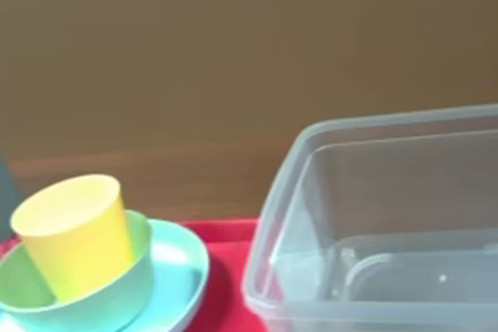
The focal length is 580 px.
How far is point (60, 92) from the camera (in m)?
0.714
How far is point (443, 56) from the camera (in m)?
0.575
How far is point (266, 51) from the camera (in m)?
0.623
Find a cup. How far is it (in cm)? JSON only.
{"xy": [67, 221], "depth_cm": 37.9}
